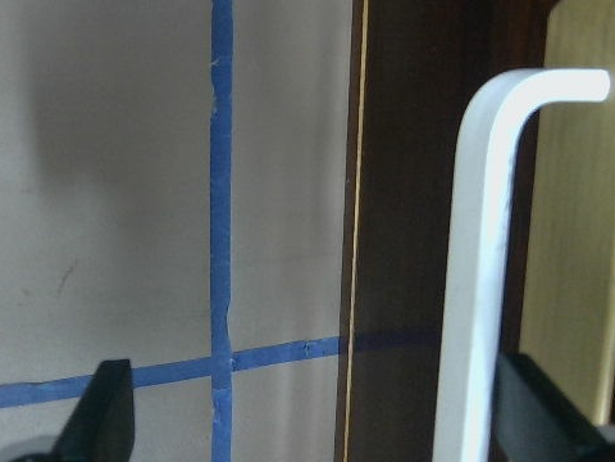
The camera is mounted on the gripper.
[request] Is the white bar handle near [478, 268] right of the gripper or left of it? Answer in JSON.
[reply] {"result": "right"}
